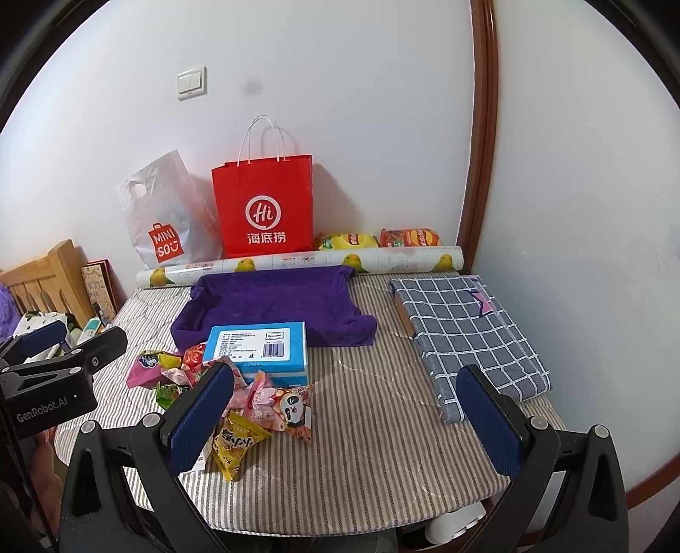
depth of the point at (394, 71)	494 millimetres.
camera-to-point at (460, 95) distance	534 millimetres.
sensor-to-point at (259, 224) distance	579 millimetres.
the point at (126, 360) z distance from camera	367 millimetres.
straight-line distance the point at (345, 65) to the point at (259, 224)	467 millimetres.
